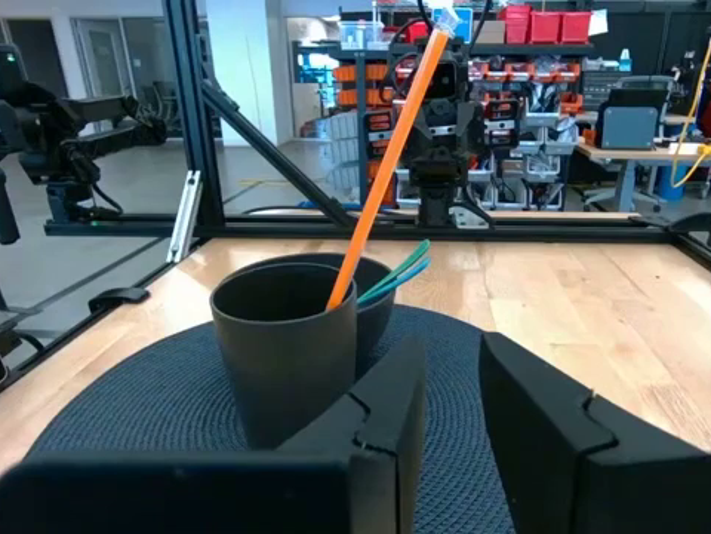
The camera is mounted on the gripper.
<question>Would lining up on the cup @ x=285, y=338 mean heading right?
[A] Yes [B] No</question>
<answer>B</answer>
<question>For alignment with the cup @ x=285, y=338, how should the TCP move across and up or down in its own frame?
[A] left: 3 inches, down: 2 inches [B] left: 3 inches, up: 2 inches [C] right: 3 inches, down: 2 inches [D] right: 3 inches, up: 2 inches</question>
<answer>A</answer>
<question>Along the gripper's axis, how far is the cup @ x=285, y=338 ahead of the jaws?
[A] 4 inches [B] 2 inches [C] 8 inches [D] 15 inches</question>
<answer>A</answer>
